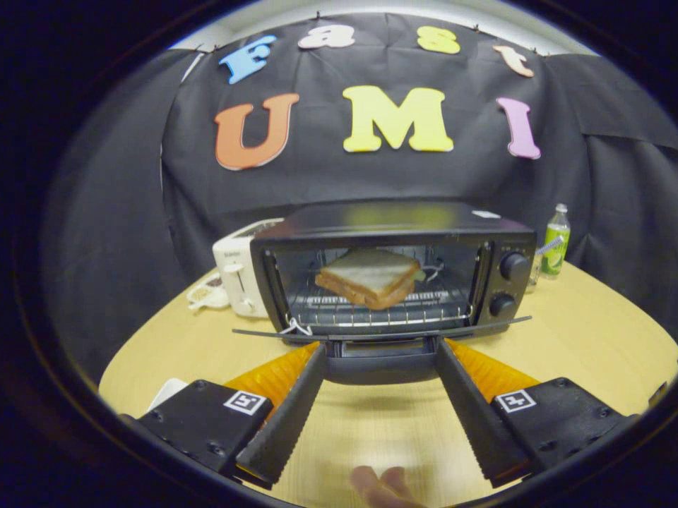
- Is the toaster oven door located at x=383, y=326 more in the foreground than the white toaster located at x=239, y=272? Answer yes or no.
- yes
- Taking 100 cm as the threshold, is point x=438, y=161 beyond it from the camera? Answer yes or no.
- no
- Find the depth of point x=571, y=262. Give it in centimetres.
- 63.7 cm from the camera.
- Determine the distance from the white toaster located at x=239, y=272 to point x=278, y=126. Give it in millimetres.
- Approximately 578 mm.
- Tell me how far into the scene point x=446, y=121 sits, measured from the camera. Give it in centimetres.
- Maybe 59.5 cm.
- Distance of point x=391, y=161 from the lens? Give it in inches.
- Its depth is about 24.7 in.
